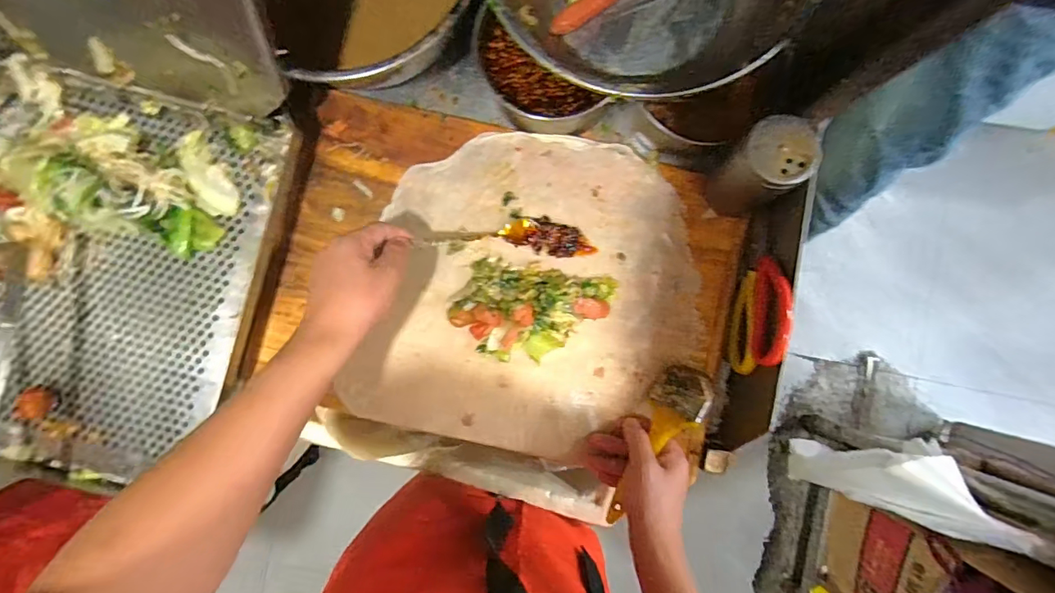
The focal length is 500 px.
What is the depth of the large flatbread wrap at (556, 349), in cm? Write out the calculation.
Opposite edges: (350, 358), (691, 358)
Physical span: about 35.7 cm
Span in pixels = 691 - 350 = 341 px
Depth = focal length * physical span / span in pixels = 500 * 35.7 / 341 = 52.3 cm
